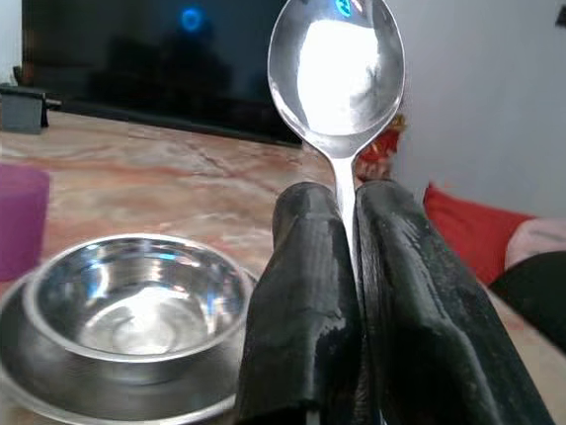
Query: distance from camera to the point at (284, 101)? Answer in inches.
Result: 4.8 in
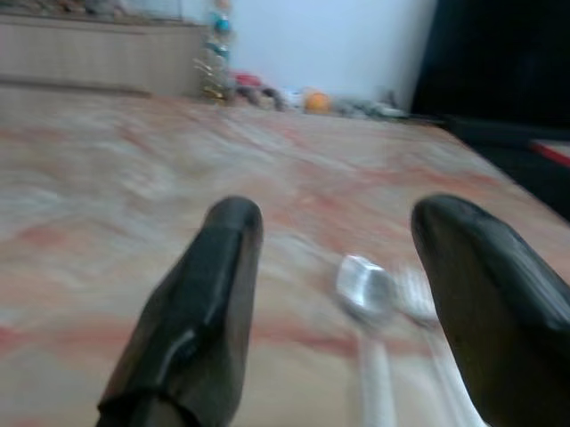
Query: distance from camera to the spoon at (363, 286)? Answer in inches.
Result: 11.9 in
